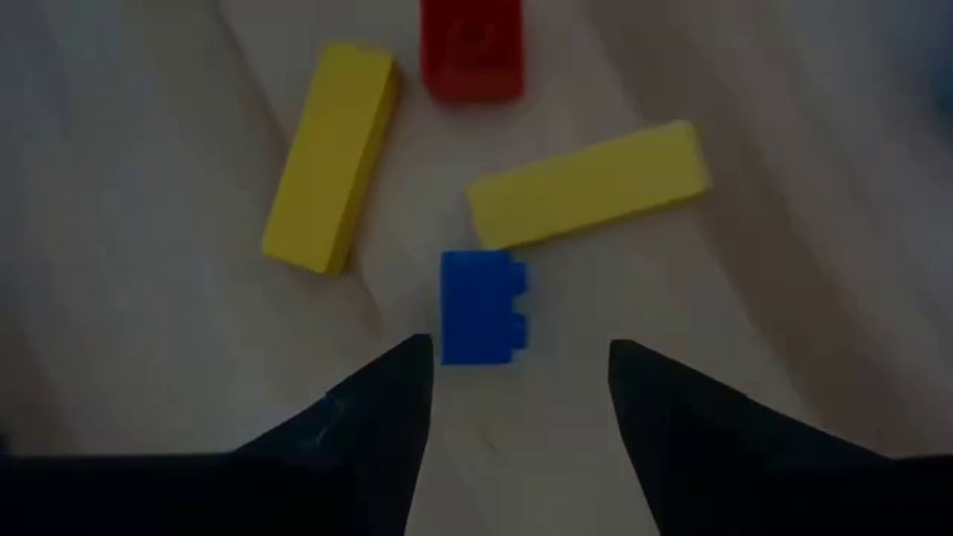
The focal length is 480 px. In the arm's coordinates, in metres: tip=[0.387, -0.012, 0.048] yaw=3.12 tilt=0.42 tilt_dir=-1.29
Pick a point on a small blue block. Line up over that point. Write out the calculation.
Small blue block: at (483, 304)
Going straight down, the gripper lands at: (532, 339)
Error right in the image: about -0.014 m
Error up in the image: about 0.010 m
Image right, in the arm's axes = (cos(yaw), sin(yaw)) = (cos(3.12), sin(3.12)) = (-1.000, 0.022)
Image up, in the arm's axes = (-sin(yaw), cos(yaw)) = (-0.022, -1.000)
Move = error right * image right + error up * image up = -0.014 * (-1.000, 0.022) + 0.010 * (-0.022, -1.000) = (0.014, -0.010) m
Target = tip + move = (0.387, -0.012) + (0.014, -0.010) = (0.401, -0.022) m
Distance to move = sqrt(0.014^2 + (-0.010)^2) = 0.017 m
Lined up before the move (within 0.02 m)? 0.017 < 0.02, so yes
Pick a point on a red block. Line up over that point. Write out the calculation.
Red block: at (469, 48)
Going straight down, the gripper lands at: (532, 339)
Error right in the image: about -0.020 m
Error up in the image: about 0.087 m
Image right, in the arm's axes = (cos(yaw), sin(yaw)) = (cos(3.12), sin(3.12)) = (-1.000, 0.022)
Image up, in the arm's axes = (-sin(yaw), cos(yaw)) = (-0.022, -1.000)
Move = error right * image right + error up * image up = -0.020 * (-1.000, 0.022) + 0.087 * (-0.022, -1.000) = (0.018, -0.087) m
Target = tip + move = (0.387, -0.012) + (0.018, -0.087) = (0.405, -0.099) m
Distance to move = sqrt(0.018^2 + (-0.087)^2) = 0.089 m
Lined up before the move (within 0.02 m)? 0.089 >= 0.02, so no
